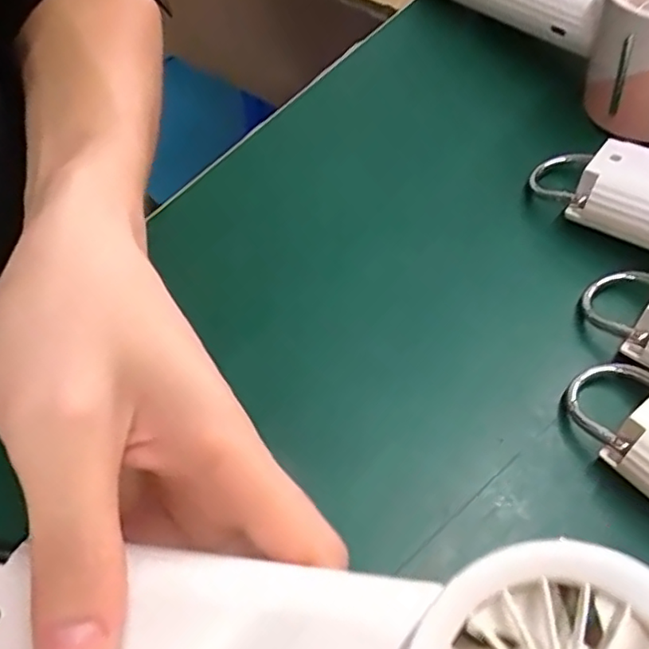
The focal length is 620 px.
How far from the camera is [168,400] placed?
0.159 m

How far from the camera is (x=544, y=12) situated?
0.974 feet

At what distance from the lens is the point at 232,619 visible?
0.490ft

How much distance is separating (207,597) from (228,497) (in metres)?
0.024

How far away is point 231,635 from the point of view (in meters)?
0.148

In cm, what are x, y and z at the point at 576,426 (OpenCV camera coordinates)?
(8.7, 3.5, 21.0)

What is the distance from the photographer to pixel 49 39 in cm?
28.4

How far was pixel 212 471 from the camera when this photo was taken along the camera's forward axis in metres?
0.159

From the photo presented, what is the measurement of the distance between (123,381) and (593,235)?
194 mm

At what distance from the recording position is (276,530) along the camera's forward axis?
166mm

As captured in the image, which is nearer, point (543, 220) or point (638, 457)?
point (638, 457)

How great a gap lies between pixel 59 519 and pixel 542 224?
219 millimetres

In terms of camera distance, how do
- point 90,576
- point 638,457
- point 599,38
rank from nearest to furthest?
point 90,576 < point 638,457 < point 599,38

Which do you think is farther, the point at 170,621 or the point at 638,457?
the point at 638,457

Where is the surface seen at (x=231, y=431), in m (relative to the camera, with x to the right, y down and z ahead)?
(-0.024, 0.028, 0.163)

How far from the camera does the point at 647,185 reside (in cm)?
22.9

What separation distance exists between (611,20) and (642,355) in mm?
141

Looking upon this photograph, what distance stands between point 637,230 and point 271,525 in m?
0.178

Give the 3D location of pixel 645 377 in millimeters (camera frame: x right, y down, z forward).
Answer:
(113, 19, 213)

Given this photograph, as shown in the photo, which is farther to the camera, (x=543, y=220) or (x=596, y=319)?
(x=543, y=220)

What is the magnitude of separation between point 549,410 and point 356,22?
42.9cm

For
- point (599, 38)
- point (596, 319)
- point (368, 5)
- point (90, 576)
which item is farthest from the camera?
point (368, 5)

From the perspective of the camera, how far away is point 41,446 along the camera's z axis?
0.480ft
